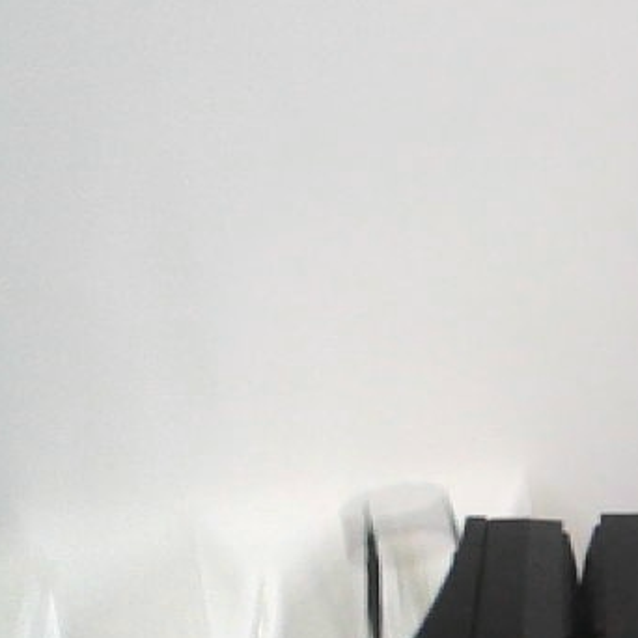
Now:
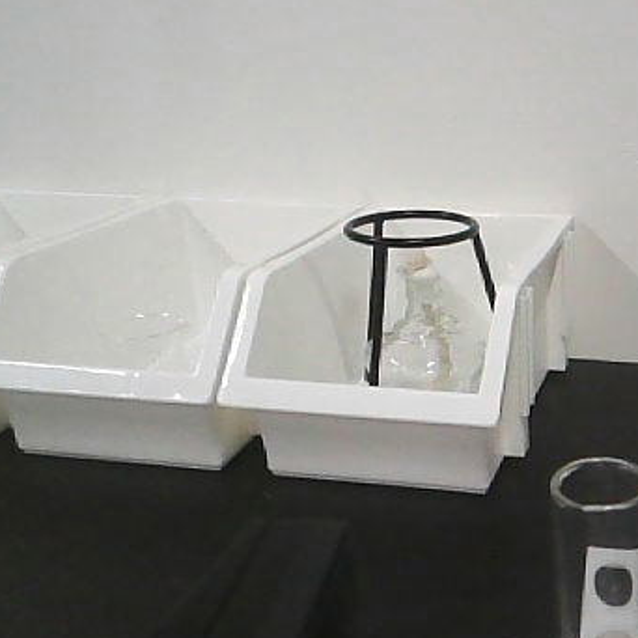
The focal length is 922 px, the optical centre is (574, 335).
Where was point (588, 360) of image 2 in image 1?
hidden
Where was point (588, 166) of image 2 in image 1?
[533, 426]
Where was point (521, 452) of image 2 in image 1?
out of view
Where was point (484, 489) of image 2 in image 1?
out of view
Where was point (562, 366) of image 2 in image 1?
hidden
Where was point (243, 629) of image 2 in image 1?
on the gripper
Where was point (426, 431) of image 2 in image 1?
out of view
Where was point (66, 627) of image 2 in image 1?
out of view
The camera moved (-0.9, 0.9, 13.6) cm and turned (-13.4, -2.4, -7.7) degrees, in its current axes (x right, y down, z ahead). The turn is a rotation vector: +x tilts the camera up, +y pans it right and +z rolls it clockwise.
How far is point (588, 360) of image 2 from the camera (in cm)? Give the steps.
Match in image 1: hidden, so can't triangulate
Estimated depth ≈ 70.0 cm
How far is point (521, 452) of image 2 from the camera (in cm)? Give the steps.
Match in image 1: out of view, so can't triangulate
Estimated depth ≈ 54.4 cm
